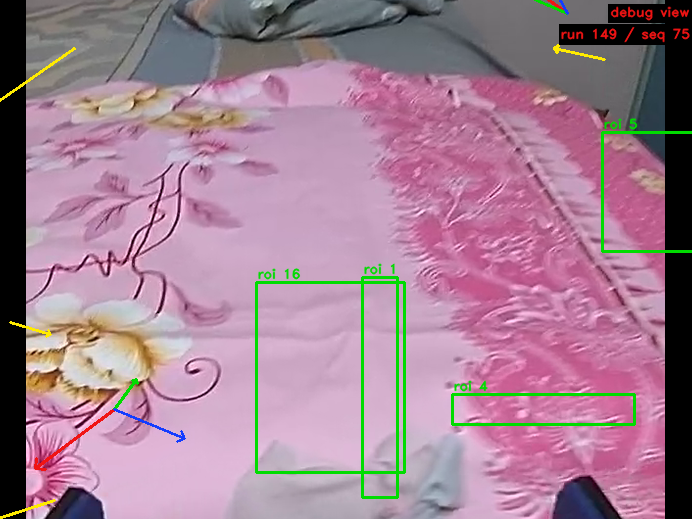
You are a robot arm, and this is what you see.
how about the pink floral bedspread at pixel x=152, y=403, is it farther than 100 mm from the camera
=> Yes.
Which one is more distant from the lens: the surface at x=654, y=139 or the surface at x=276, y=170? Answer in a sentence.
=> I think the surface at x=654, y=139.
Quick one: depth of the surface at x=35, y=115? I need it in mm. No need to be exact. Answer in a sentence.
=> It's roughly 552 mm from the lens.
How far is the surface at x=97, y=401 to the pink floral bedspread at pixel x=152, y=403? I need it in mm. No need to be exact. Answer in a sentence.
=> I'd say 27 mm.
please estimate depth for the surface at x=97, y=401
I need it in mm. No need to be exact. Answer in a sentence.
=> It's roughly 248 mm from the lens.
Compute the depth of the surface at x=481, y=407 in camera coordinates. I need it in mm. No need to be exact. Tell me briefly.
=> Roughly 265 mm from the viewpoint.
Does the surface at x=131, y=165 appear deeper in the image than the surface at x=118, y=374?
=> Yes.
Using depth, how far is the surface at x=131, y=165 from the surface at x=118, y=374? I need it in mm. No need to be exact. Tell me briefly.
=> Straight line: 226 mm.
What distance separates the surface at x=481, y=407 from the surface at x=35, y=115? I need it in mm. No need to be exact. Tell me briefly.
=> Somewhere around 526 mm.
